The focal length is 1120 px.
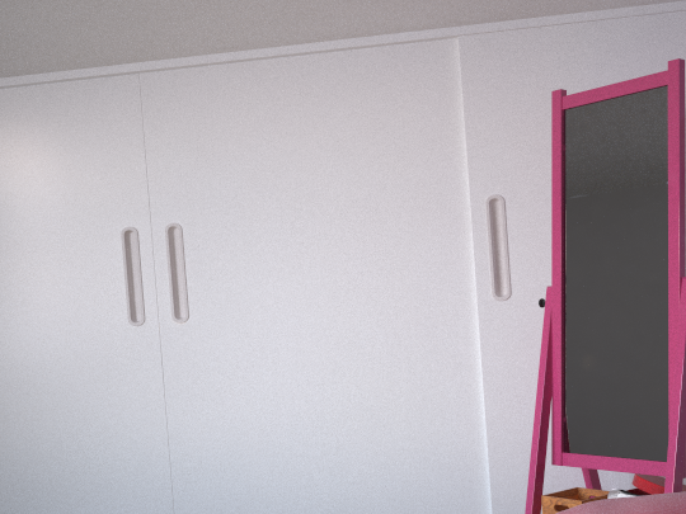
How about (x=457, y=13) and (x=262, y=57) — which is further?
(x=262, y=57)

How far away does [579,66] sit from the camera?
11.9ft

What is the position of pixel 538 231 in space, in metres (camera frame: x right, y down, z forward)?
(0.64, -0.08, 3.65)

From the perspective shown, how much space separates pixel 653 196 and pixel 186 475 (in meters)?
1.91

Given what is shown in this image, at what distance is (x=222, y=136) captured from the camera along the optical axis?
3952 millimetres

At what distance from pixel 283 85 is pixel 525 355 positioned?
123 cm

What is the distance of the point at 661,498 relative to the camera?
2.16 metres

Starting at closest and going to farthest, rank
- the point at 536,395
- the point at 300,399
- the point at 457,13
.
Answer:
the point at 536,395
the point at 457,13
the point at 300,399

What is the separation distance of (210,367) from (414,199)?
0.92 meters

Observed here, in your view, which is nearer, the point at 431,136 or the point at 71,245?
the point at 431,136

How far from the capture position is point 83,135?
4082 mm

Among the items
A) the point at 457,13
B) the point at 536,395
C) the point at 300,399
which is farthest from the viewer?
the point at 300,399

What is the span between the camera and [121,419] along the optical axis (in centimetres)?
403

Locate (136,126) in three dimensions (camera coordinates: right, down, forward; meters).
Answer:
(-0.71, -0.45, 4.03)

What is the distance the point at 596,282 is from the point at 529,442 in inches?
26.9

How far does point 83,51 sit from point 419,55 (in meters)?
1.13

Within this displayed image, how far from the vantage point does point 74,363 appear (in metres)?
4.08

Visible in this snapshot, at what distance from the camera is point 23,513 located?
13.5 ft

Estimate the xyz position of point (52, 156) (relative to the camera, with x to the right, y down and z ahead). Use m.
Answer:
(-1.02, -0.35, 4.11)

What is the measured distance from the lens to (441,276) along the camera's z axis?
3753mm

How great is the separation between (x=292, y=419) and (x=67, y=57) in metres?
1.45

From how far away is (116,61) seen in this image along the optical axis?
399 cm

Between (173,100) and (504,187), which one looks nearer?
(504,187)
